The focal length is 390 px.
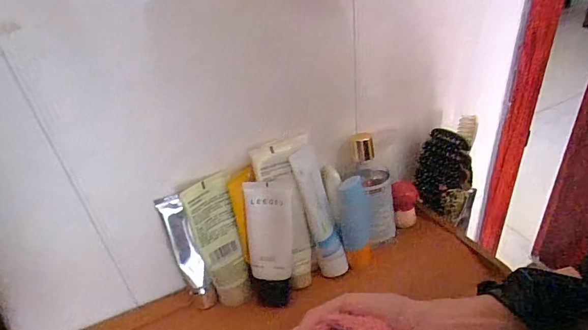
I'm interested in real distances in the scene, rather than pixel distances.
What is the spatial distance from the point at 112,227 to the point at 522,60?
59.9cm

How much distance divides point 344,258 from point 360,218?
5.0 cm

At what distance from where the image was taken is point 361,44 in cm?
56.9

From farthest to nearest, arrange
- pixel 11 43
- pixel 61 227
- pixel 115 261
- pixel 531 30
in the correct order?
pixel 531 30, pixel 115 261, pixel 61 227, pixel 11 43

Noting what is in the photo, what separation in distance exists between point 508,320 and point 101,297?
0.39 meters

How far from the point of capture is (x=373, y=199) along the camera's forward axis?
453 mm

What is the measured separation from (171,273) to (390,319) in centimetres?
25.8

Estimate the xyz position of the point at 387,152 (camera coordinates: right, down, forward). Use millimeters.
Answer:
(126, -17, 523)

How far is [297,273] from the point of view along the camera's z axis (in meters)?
0.43

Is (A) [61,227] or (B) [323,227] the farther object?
(B) [323,227]

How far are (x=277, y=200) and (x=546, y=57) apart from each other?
0.47 meters

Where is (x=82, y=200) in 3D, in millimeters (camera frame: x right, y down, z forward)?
(-197, 33, 361)

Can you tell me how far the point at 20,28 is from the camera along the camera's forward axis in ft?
0.91

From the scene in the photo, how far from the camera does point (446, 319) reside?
30.7 centimetres

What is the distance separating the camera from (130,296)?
1.409ft

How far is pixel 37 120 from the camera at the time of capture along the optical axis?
31.5 cm

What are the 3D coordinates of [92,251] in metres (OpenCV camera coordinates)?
(-0.201, 0.086, 0.388)

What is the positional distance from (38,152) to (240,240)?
206 millimetres

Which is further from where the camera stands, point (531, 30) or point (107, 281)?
point (531, 30)

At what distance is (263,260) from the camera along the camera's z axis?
1.344 ft

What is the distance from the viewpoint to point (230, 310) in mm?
431

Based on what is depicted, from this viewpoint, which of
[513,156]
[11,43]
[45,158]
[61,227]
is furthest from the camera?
[513,156]

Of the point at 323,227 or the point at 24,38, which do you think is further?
the point at 323,227
